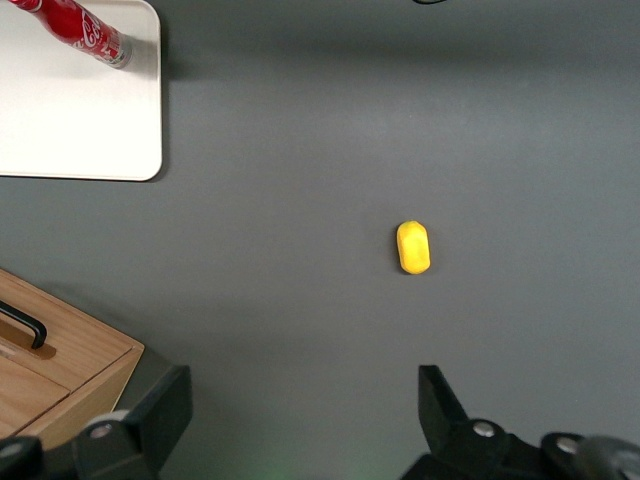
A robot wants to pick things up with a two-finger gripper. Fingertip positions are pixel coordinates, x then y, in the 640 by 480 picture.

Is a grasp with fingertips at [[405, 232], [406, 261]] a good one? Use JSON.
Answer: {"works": false, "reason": "too_narrow"}

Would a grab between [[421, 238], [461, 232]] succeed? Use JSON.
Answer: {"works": false, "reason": "finger_hits_object"}

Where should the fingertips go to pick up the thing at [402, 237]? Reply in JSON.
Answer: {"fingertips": [[390, 249], [430, 243]]}

